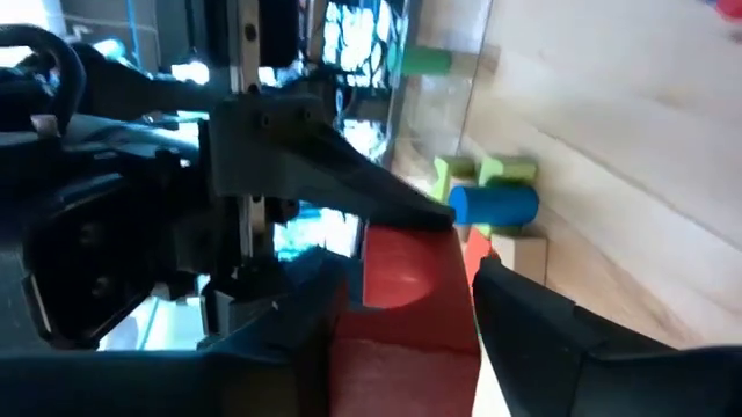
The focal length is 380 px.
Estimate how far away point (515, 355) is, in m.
0.079
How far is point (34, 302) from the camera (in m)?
0.099
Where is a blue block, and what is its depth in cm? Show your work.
Location: (501, 204)
Endpoints: (493, 184), (493, 225)
Size in pixels = 225 - 184 = 41 px
Physical size ≈ 3.0 cm
Depth = focal length × physical size / size in pixels = 380 × 3.0 / 41 = 27.8 cm
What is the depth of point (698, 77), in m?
0.175
